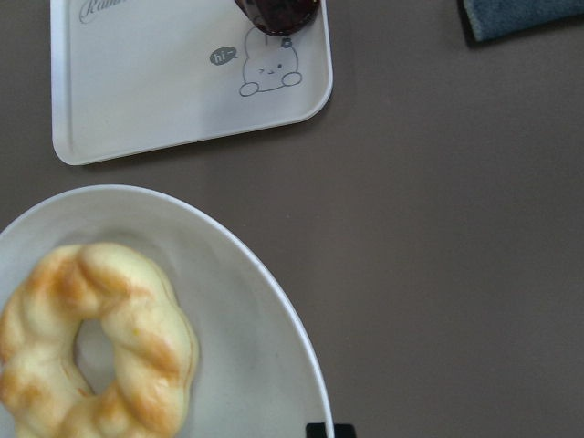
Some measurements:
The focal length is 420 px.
Work out how far the golden-brown braided donut seen at <92, 342> is from the camera's viewpoint. Answer in m. Leave out the unit.
0.19

Estimate depth: the cream-white tray seen at <156, 91>. Answer in m. Leave out the unit.
0.42

camera to the spot at <100, 52> distance pls
Answer in m. Leave out the unit.
0.45

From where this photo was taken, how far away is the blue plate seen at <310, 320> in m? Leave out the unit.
Not found.

